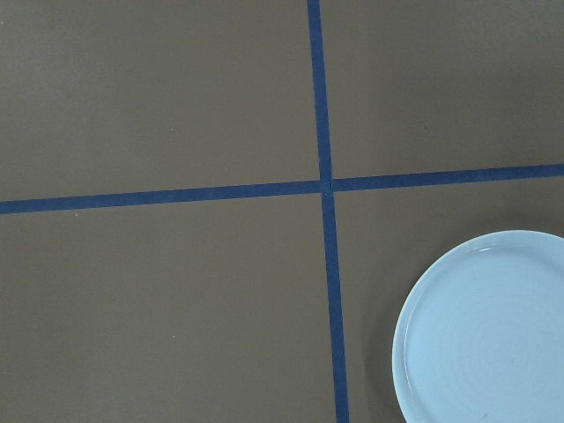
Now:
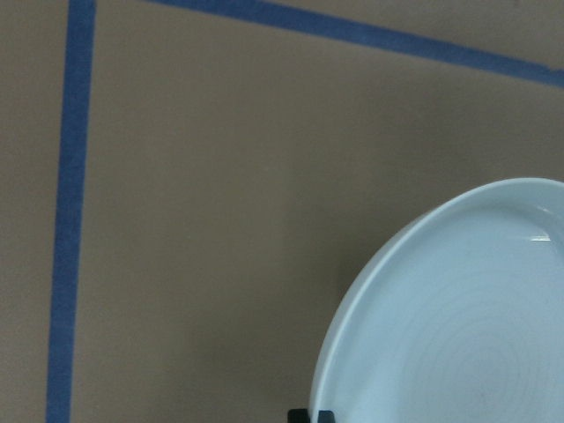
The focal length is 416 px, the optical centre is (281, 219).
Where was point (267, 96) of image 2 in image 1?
[435, 219]
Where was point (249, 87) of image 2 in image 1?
[423, 216]
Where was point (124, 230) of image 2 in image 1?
[364, 312]
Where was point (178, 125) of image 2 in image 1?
[386, 246]
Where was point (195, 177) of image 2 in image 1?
[400, 275]
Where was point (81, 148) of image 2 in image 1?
[336, 269]
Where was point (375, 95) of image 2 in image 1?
[506, 203]
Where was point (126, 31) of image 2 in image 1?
[351, 202]
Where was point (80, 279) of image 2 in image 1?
[344, 343]
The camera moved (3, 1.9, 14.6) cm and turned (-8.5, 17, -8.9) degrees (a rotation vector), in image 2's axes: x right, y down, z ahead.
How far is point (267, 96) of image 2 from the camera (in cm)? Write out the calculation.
Same point in image 1: (435, 219)
Lens distortion: small
With the camera's turn undone = (435, 219) rotated by (8.5, -17, 8.9) degrees = (309, 172)
Parallax in y = 172 - 96 = 76 px
Pixels from centre = 172 - 219 = -47 px
Depth = (focal length * move down - pixels from centre * move ahead) / parallax = (416 * 1.9 - (-47) * 14.6) / 76 = (790.4 - (-686.2)) / 76 = 1476.6 / 76 = 19.4 cm
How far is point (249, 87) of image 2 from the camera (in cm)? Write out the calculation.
Same point in image 1: (423, 216)
Lens distortion: small
With the camera's turn undone = (423, 216) rotated by (8.5, -17, 8.9) degrees = (299, 167)
Parallax in y = 167 - 87 = 80 px
Pixels from centre = 167 - 219 = -52 px
Depth = (focal length * move down - pixels from centre * move ahead) / parallax = (416 * 1.9 - (-52) * 14.6) / 80 = (790.4 - (-759.2)) / 80 = 1549.6 / 80 = 19.4 cm
